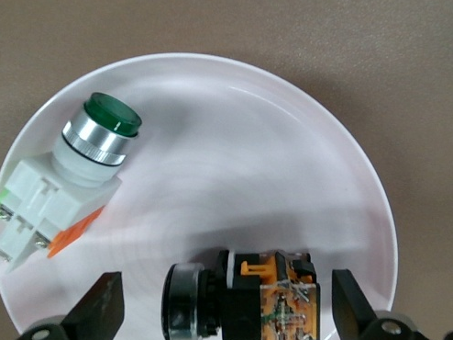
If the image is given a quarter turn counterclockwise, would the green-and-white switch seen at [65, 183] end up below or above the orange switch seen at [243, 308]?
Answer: Below
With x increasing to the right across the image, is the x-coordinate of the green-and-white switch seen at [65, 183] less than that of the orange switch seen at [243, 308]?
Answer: Yes
